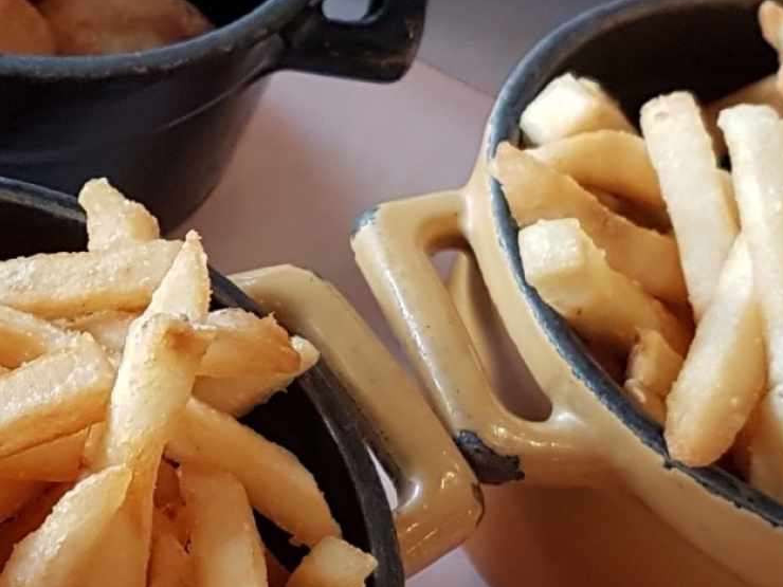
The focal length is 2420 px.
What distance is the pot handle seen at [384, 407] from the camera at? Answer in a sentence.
Its depth is about 0.283 meters.
